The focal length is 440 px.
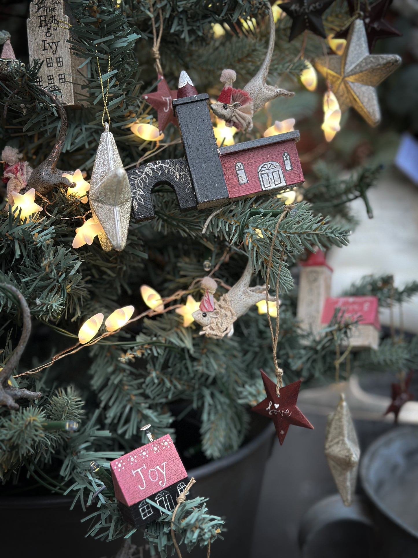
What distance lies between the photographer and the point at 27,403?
35 centimetres

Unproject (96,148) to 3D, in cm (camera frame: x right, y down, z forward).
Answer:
(-11, -13, 42)

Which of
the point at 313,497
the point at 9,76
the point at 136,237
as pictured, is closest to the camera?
the point at 9,76

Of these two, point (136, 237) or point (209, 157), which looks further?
point (136, 237)

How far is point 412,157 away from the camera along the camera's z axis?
95cm

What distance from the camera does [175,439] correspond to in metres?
0.53

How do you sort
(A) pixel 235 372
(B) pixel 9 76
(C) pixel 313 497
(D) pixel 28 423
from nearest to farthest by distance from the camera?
(D) pixel 28 423 < (B) pixel 9 76 < (A) pixel 235 372 < (C) pixel 313 497

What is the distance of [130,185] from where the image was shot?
0.32 m

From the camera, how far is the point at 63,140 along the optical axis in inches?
13.6

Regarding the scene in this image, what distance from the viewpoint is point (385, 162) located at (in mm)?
882

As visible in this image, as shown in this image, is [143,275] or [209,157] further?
[143,275]

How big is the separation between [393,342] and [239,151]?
1.22 feet

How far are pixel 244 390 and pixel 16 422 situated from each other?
0.74 feet

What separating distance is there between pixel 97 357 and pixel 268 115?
13.6 inches

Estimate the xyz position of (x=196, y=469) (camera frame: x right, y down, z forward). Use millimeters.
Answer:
(-12, 179, 409)

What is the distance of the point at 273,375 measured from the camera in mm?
485

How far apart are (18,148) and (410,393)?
559 mm

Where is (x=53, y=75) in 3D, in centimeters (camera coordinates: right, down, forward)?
(-13, -17, 36)

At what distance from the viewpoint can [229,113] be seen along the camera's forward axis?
1.18ft

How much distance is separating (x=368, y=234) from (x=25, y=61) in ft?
2.69

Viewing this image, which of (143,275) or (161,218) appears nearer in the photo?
(161,218)

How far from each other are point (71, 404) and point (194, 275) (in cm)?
18

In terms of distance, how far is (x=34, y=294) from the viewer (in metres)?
0.32
